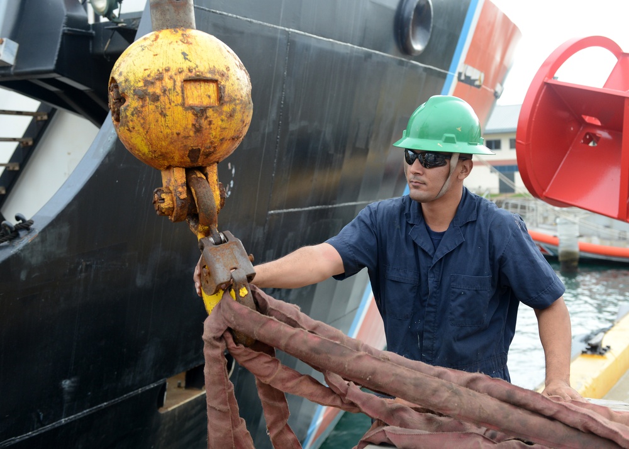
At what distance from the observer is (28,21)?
3633mm

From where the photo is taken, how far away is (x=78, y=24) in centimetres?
357

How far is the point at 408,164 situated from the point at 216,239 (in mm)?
912

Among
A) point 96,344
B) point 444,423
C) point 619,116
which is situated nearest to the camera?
point 444,423

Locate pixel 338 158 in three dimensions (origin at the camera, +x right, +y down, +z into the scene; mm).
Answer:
(157, -431, 3939)

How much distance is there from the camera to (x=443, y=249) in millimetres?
2217

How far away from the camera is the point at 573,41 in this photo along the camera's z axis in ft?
13.2

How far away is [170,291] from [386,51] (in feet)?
7.31

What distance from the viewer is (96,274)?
2.64 metres

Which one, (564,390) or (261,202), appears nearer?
(564,390)

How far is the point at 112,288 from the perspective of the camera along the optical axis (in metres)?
2.72

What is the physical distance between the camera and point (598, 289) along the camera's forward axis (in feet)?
45.2

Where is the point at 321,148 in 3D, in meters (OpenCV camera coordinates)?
(0.04, -0.47, 3.75)

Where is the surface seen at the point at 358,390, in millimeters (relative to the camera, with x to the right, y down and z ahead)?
(114, 429, 1566)

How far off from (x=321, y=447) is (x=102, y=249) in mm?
3674

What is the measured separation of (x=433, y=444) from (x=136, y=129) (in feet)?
3.56

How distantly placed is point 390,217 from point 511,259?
0.47m

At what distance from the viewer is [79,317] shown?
2.60 metres

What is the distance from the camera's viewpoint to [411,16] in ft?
13.6

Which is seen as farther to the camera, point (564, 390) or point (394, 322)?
point (394, 322)

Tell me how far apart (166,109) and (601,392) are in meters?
4.21

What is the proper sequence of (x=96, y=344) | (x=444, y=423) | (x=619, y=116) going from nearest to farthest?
(x=444, y=423), (x=96, y=344), (x=619, y=116)

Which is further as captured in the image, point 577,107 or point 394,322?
point 577,107
